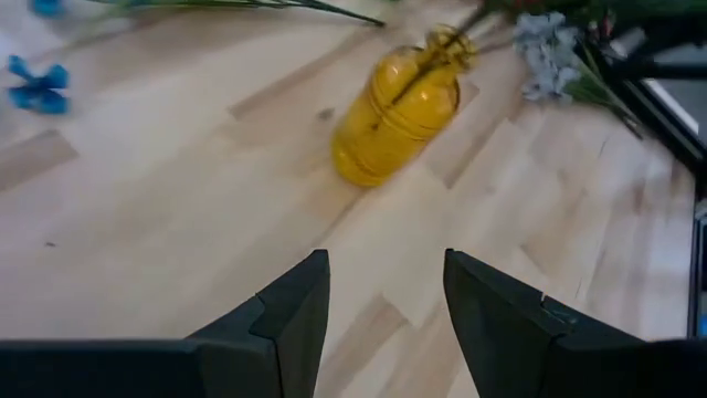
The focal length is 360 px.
Find x, y, z, in cm, such that the yellow vase is at the fingertip point plus (x, y, z) along the camera axes x right, y up, z backward.
(1.9, 7.7, -11.8)

To reach the blue flower sprig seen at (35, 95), what x, y, z offset in cm should be added to the fingertip position? Axes are the camera's: x right, y up, z backward.
(-20.6, 8.5, -10.6)

